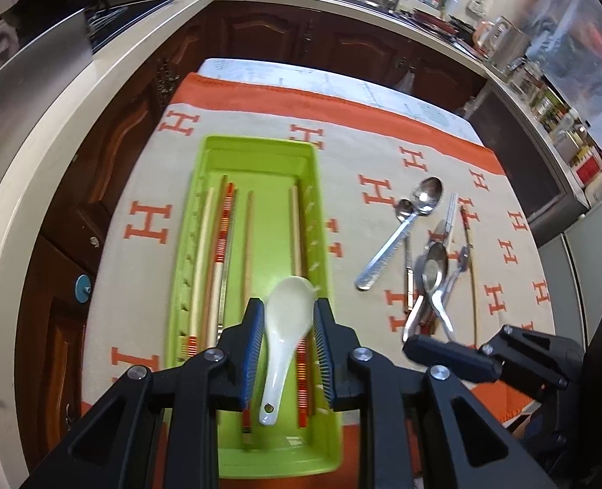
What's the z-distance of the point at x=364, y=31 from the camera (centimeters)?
63.9 centimeters.
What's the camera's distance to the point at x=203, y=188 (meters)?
Its depth is about 0.236 meters.
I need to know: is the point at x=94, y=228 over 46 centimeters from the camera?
No
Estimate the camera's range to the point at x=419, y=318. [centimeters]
24.9 centimeters.
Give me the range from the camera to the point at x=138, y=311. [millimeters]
About 190 millimeters from the camera.
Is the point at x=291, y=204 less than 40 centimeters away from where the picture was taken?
Yes
